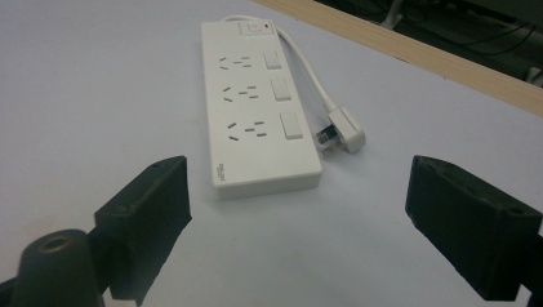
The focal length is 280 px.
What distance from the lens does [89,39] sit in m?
0.334

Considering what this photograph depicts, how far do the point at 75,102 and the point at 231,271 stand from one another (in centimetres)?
22.8

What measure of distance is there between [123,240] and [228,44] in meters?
0.273

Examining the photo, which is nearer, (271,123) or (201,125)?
(271,123)

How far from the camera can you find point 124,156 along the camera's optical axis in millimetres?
244

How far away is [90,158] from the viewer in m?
0.241

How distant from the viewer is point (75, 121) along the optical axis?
10.36 inches

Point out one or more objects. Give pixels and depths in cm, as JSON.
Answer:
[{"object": "rocker switch", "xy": [283, 89], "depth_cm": 26.5}, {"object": "plug", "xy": [339, 133], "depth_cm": 23.7}]

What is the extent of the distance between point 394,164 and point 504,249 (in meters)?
0.201

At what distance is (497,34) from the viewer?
1342mm

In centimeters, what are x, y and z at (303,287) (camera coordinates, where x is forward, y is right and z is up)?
(19.3, 2.2, -9.2)

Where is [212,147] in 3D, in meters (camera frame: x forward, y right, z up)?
(0.225, -0.047, 0.005)

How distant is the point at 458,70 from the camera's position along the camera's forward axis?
35.8 centimetres

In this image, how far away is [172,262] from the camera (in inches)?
7.75

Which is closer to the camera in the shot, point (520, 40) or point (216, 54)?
point (216, 54)

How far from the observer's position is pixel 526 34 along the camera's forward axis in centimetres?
126.6

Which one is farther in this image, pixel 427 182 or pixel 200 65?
pixel 200 65

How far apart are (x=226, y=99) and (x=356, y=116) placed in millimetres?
132
